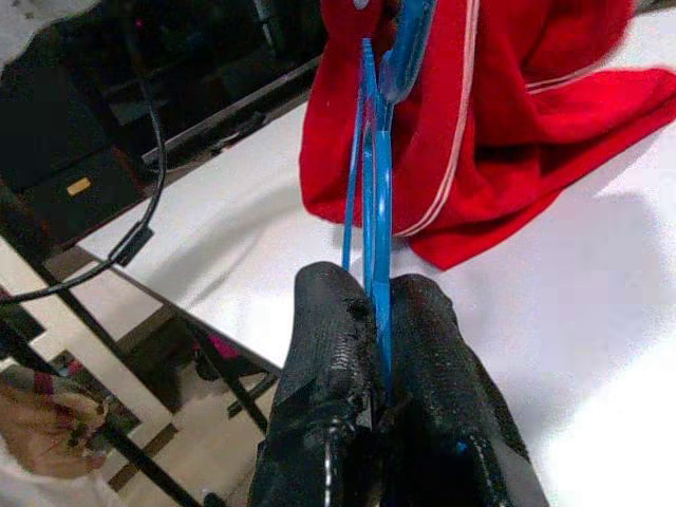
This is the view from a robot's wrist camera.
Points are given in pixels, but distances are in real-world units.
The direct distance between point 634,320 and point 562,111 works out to 18.9 centimeters.
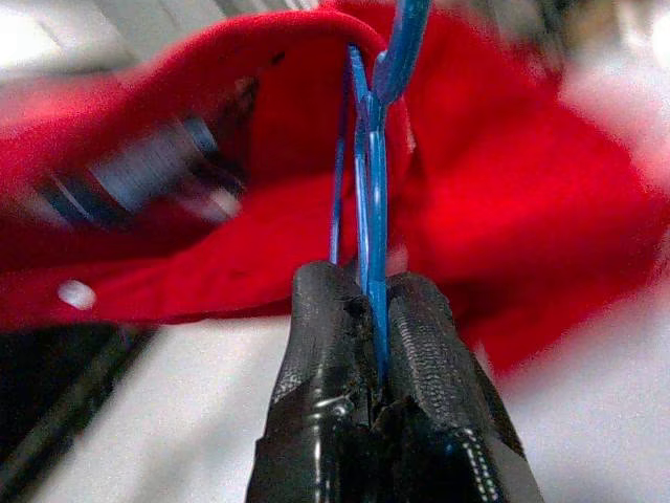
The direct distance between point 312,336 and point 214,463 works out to 43.0 centimeters.
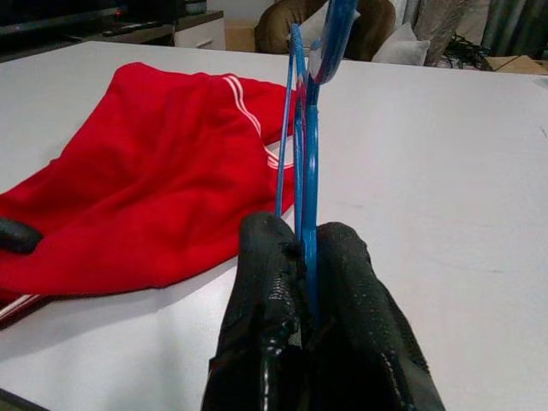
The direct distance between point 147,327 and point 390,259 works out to 15.7 centimeters.
